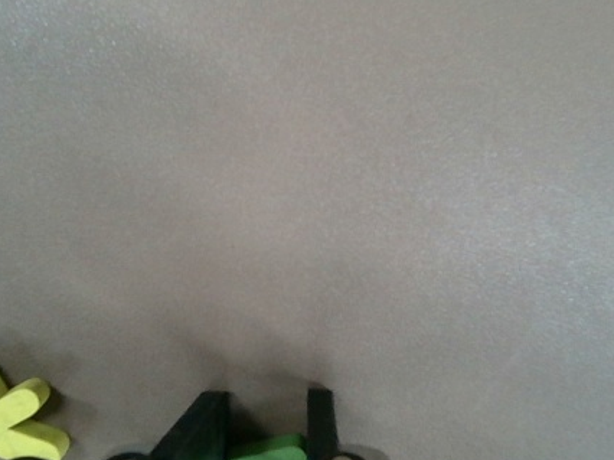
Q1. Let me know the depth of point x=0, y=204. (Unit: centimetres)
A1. 14.4 centimetres

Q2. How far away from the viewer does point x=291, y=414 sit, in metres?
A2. 0.156 metres

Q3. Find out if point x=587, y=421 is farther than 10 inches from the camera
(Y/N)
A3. N

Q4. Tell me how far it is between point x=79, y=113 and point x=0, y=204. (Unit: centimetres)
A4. 3.2 centimetres

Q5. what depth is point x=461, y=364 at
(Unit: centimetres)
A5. 15.8 centimetres

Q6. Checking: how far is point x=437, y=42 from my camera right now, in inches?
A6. 5.8 inches

